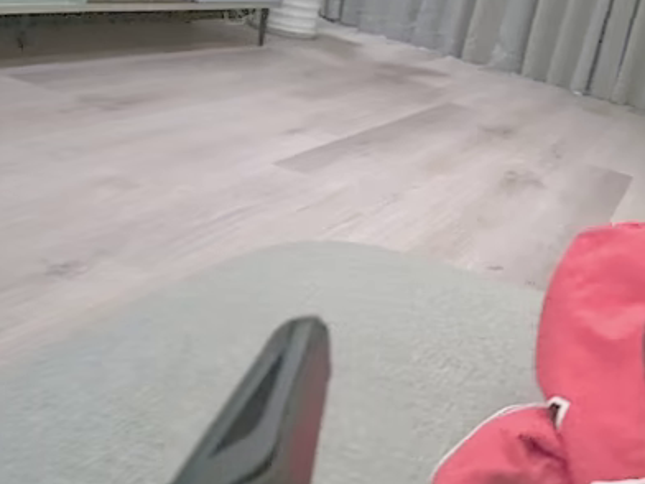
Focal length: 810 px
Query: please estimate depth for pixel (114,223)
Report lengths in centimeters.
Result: 139.5 cm
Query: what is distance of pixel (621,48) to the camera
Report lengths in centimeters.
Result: 344.5 cm
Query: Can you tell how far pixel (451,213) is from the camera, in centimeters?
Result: 172.2 cm
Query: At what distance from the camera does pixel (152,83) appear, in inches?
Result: 89.5 in
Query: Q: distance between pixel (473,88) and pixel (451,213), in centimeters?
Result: 150.8 cm
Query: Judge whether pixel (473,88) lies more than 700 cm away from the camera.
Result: No
